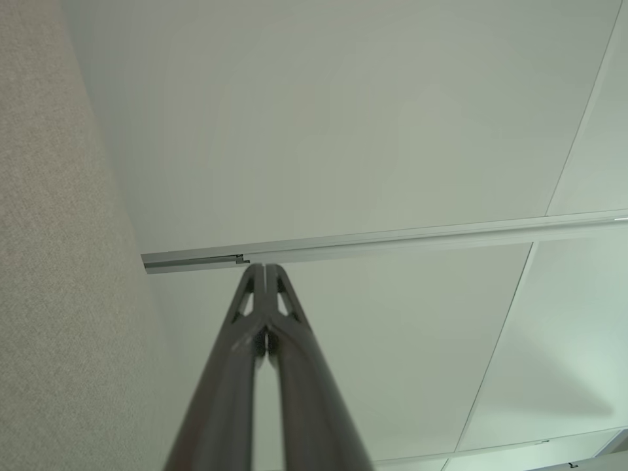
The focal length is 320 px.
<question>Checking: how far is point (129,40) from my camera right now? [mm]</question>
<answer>Approximately 418 mm.</answer>
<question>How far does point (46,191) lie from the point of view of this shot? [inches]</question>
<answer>Point (46,191) sits about 8.4 in away.</answer>
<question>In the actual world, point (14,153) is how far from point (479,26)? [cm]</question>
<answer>Approximately 59.8 cm.</answer>
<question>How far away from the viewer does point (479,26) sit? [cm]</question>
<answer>Somewhere near 50.3 cm.</answer>
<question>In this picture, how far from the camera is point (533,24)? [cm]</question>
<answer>Looks like 51.6 cm.</answer>
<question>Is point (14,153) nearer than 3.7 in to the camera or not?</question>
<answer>no</answer>
